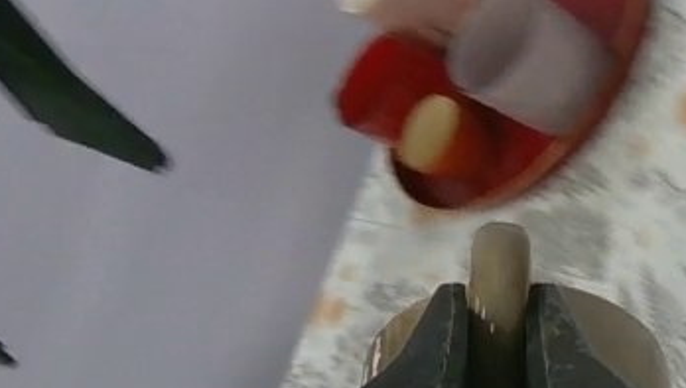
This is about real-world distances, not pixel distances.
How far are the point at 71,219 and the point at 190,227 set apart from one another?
0.335ft

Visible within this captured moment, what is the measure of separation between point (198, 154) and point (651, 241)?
46.4cm

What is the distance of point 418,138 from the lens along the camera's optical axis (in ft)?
2.238

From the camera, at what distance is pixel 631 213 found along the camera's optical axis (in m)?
0.539

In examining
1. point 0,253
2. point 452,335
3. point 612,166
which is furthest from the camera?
point 0,253

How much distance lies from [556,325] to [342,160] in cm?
79.1

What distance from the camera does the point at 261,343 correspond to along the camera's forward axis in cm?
89.5

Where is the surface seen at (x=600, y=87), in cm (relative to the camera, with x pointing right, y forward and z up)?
(18.2, 58.2, 7.5)

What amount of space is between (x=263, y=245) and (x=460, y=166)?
28.2 centimetres

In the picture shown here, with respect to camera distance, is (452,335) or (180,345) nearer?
(452,335)

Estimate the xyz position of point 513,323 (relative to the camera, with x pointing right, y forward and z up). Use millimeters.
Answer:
(25, 121, -19)

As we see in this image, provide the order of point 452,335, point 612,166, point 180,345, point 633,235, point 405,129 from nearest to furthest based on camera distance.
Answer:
point 452,335, point 633,235, point 612,166, point 405,129, point 180,345

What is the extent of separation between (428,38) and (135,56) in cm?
26.3

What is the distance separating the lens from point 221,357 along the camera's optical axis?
0.879 m

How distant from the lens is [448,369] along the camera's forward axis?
100 millimetres

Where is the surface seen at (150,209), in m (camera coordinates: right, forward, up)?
(-0.171, 0.829, -0.015)

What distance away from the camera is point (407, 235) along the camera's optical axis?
2.483 ft

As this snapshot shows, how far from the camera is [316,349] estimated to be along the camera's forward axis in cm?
81.2

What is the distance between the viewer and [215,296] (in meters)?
0.866

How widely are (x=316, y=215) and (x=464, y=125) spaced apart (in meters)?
0.281

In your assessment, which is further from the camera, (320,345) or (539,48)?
(320,345)

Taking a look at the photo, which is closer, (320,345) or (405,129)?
(405,129)

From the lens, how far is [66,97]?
1.018ft
